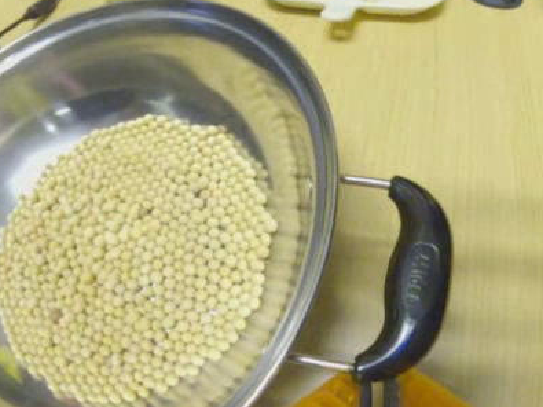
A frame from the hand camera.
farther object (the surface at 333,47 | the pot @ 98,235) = The surface at 333,47
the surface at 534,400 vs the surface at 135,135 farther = The surface at 135,135
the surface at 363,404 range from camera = 0.113 metres
